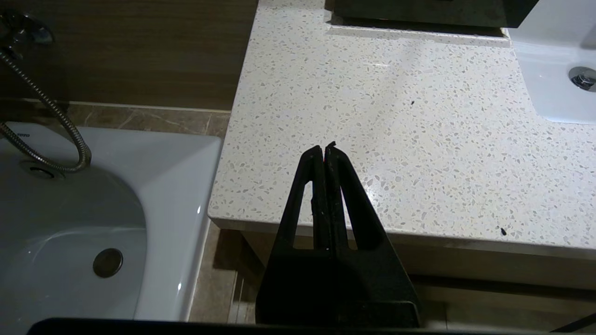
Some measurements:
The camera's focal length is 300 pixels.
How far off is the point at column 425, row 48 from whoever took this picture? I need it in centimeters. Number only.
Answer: 35.5
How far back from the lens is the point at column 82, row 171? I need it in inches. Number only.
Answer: 23.1
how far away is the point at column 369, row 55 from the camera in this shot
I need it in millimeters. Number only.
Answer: 350
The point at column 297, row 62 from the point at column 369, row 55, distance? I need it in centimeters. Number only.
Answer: 8.5
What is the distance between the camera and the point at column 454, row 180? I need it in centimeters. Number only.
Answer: 27.6
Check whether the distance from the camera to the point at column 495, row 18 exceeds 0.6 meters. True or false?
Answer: false
